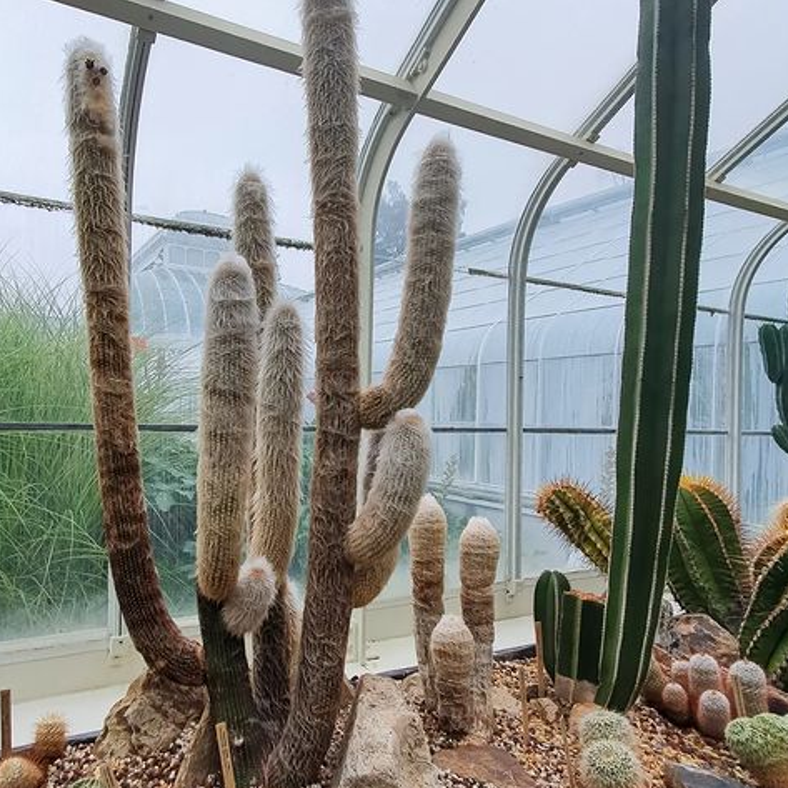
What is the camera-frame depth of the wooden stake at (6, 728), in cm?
126.5
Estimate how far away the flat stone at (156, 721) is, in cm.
137.5
